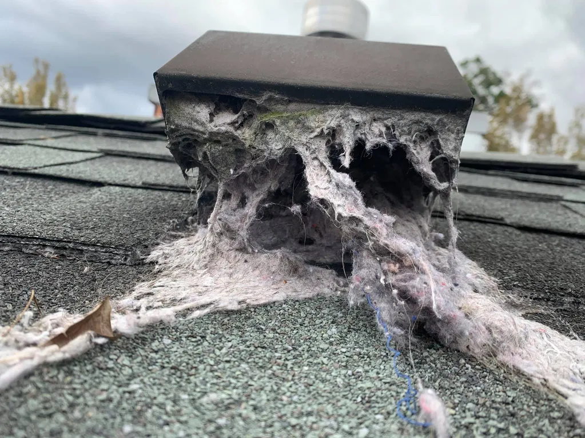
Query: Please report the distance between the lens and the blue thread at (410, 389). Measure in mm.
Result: 310 mm
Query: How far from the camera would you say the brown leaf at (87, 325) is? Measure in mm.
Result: 315 mm
